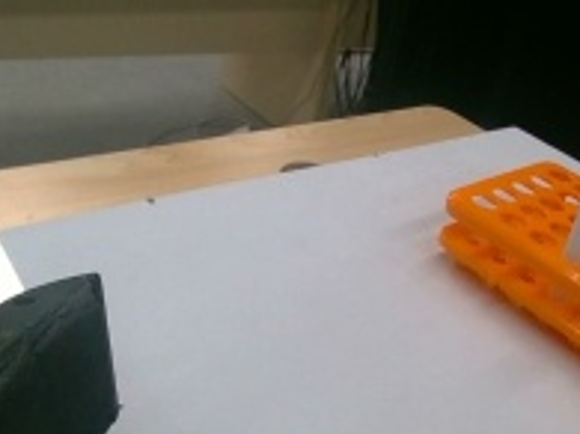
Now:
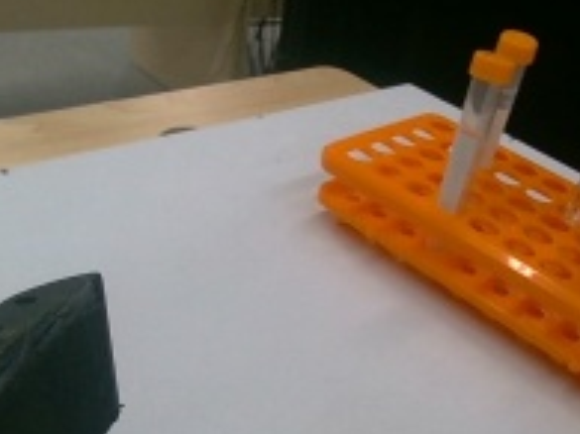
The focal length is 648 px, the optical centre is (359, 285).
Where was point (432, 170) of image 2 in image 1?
[553, 220]
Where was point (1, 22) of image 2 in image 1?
[111, 47]
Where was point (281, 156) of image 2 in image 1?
[397, 195]
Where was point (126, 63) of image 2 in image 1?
[217, 87]
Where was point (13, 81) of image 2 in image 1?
[113, 101]
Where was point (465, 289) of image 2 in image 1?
out of view
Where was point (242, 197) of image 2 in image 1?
[364, 235]
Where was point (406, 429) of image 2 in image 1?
out of view
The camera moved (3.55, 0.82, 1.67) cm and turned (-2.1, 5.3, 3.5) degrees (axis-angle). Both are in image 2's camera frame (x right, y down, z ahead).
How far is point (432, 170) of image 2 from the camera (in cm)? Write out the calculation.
Same point in image 1: (553, 220)
Lens distortion: small
Without the rotation = (553, 220) rotated by (2.1, -5.3, -3.5) degrees = (485, 188)
Shift in x = 485 - 432 = 53 px
Pixels from centre = 485 - 359 = 126 px
Depth = (focal length × move right - pixels from centre × move ahead) / shift = (648 × 3.55 - 126 × 1.67) / 53 = (2300.4 - 210.42) / 53 = 2089.98 / 53 = 39.4 cm
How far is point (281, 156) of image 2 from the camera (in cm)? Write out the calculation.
Same point in image 1: (397, 195)
Lens distortion: small
Without the rotation = (397, 195) rotated by (2.1, -5.3, -3.5) degrees = (331, 170)
Shift in x = 331 - 281 = 50 px
Pixels from centre = 331 - 359 = -28 px
Depth = (focal length × move right - pixels from centre × move ahead) / shift = (648 × 3.55 - (-28) × 1.67) / 50 = (2300.4 - (-46.76)) / 50 = 2347.16 / 50 = 46.9 cm
